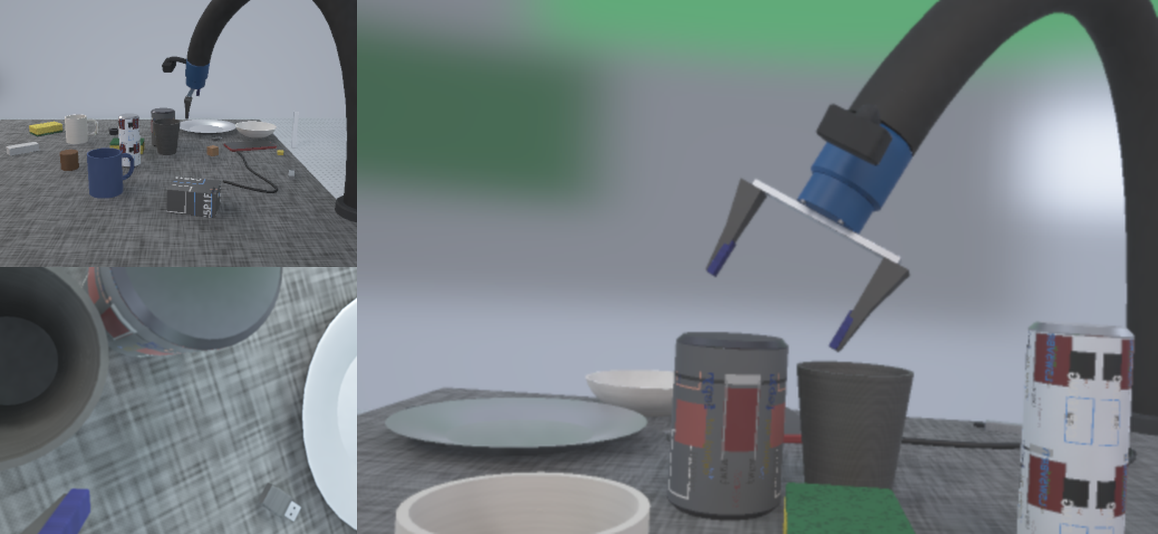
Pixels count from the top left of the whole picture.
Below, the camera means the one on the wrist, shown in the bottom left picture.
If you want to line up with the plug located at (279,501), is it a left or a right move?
Right.
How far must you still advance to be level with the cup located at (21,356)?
9 cm.
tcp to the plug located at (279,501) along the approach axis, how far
13 cm.
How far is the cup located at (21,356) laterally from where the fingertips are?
Left by 12 cm.
